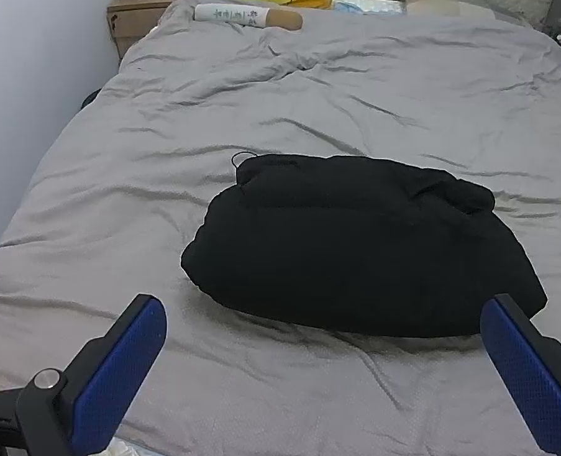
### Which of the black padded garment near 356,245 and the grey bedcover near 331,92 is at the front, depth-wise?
The black padded garment.

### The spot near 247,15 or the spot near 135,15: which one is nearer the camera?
The spot near 247,15.

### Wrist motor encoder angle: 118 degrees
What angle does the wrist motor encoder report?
The wrist motor encoder reports an angle of 118 degrees.

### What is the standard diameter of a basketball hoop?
18 inches (about 46 cm).

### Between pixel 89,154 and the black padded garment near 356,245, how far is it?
Roughly 0.743 m.

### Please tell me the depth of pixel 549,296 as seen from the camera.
Roughly 0.643 m.

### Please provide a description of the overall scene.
A soft, bulky item lies on a wrinkled sheet that covers a bed-like surface. Two gripper fingers extend into view from the lower left and lower right. Several other objects are partly visible along the far edge, beside a plain wall on the left.

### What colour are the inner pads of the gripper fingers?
The inner pads of the gripper fingers are blue.

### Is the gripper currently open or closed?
The gripper is open.

